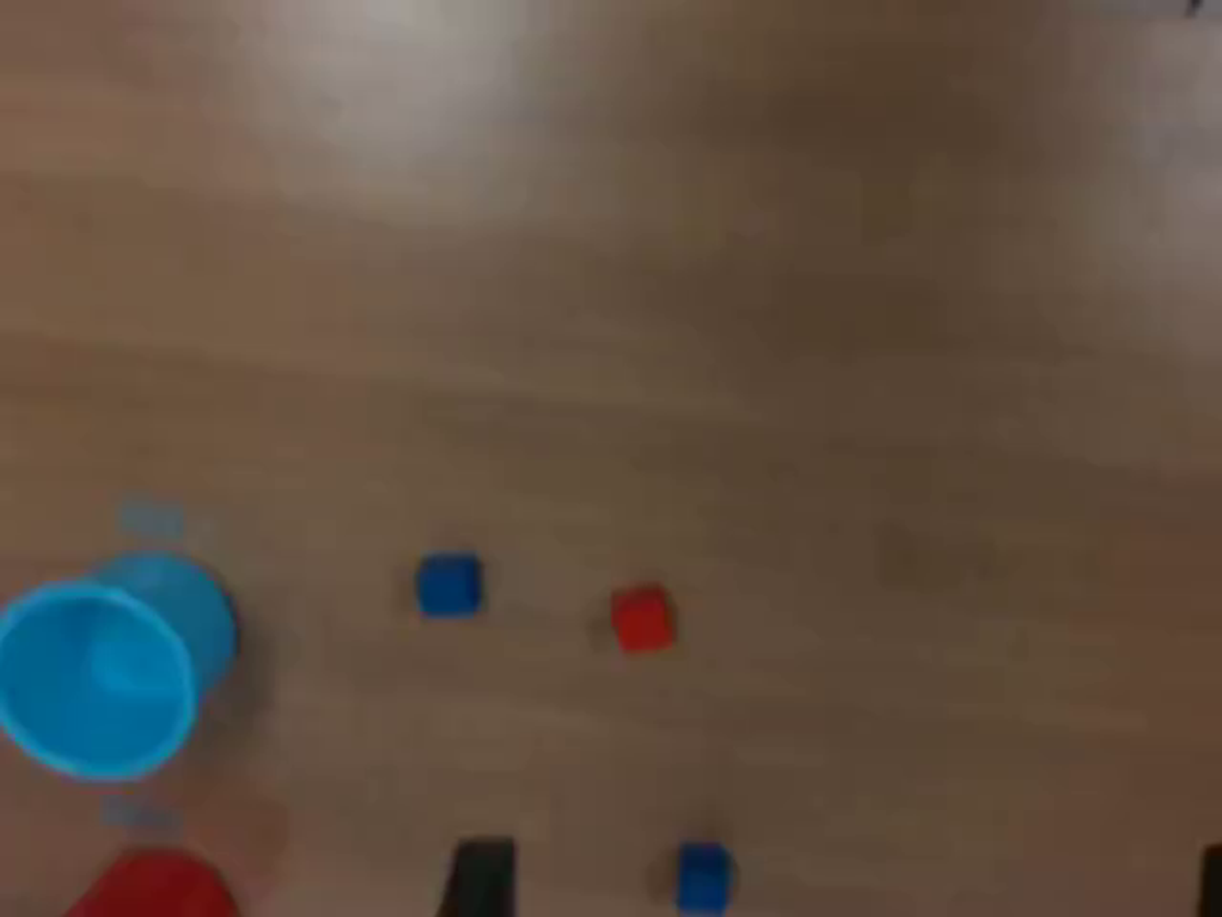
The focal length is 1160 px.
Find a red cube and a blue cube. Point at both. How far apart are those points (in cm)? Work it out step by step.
Red cube: pixel (644, 618), depth ≈ 56.8 cm
Blue cube: pixel (447, 585), depth ≈ 56.4 cm
Offset in the image plane ≈ 9.7 cm
Depth offset = 56.8 - 56.4 = 0.4 cm
Total distance = √(offset in the image plane² + depth offset²) = √(9.7² + 0.4²) = 9.7 cm
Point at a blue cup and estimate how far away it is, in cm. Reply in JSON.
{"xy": [107, 667], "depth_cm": 60.8}
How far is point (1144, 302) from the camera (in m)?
0.545
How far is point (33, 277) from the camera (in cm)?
56.4
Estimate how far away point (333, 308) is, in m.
0.561
